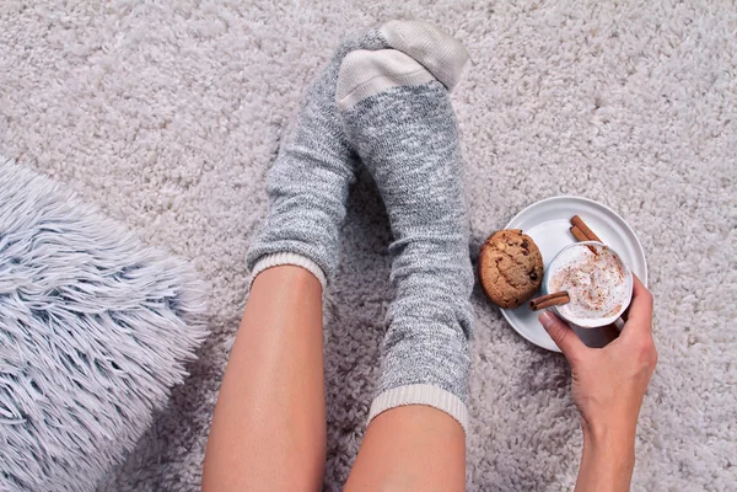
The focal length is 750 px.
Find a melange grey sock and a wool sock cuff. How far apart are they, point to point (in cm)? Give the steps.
Melange grey sock: at (418, 217), depth ~ 81.3 cm
Wool sock cuff: at (420, 399), depth ~ 71.5 cm
Difference across the image ~ 17.7 cm
Depth difference = 81.3 - 71.5 = 9.8 cm
Straight-line distance = sqrt(difference across the image**2 + depth difference**2) = sqrt(17.7**2 + 9.8**2) = 20.2 cm
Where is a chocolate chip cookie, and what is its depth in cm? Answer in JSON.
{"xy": [510, 267], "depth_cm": 80.2}
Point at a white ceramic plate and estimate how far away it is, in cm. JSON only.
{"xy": [560, 236], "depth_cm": 84.2}
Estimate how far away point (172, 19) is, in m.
0.88
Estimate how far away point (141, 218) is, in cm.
86.6
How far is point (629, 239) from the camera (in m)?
0.84
